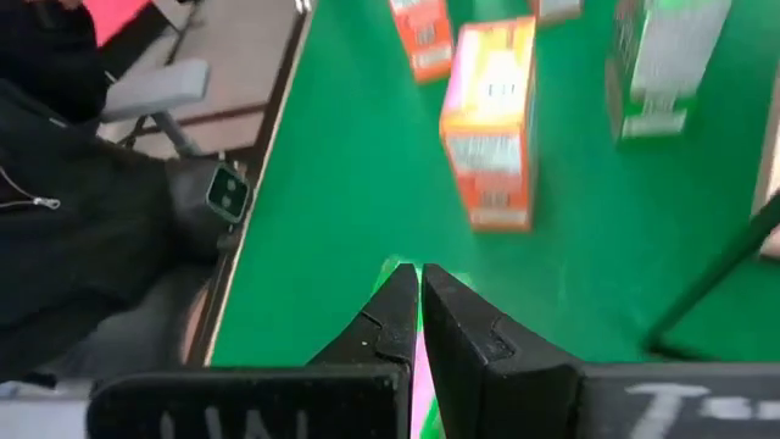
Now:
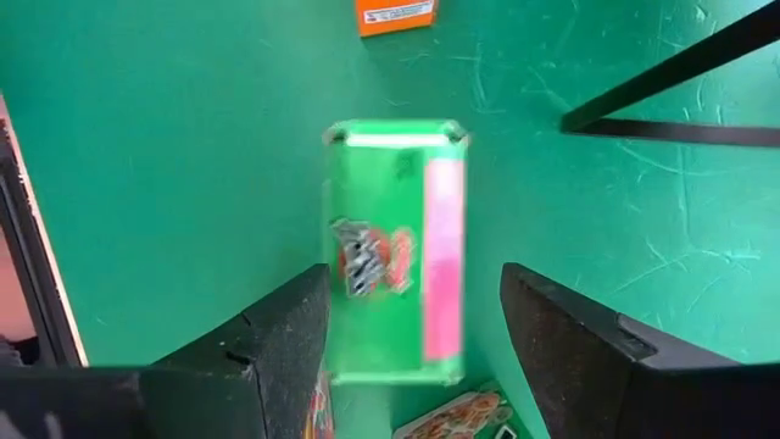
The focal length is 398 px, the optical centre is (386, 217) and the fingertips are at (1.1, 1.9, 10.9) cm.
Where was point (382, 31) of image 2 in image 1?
[488, 230]
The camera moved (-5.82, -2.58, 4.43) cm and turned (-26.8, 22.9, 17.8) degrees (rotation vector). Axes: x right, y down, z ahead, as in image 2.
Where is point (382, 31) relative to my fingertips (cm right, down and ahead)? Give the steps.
Same point in image 1: (488, 230)
Lens distortion: small
With the camera's turn undone = (488, 230) rotated by (26.8, -22.9, -17.8) degrees = (295, 24)
Disparity in x = 295 - 382 = -87 px
Pixels from centre = 295 - 386 = -91 px
Depth = (focal length * move right - pixels from centre * move ahead) / disparity = (398 * (-5.82) - (-91) * 4.43) / (-87) = (-2316.36 - (-403.13)) / (-87) = -1913.23 / (-87) = 22.0 cm
Right of the camera = (x - centre x) * depth / focal length = (382 - 386) * 22.0 / 398 = -0.2 cm
Down from the camera = (y - centre y) * depth / focal length = (31 - 217) * 22.0 / 398 = -10.3 cm
Offset = (right, down, depth) - fingertips = (-0.2, -10.3, 22.0) - (1.1, 1.9, 10.9) = (-1.3, -12.2, 11.1) cm
Between the fingers? no
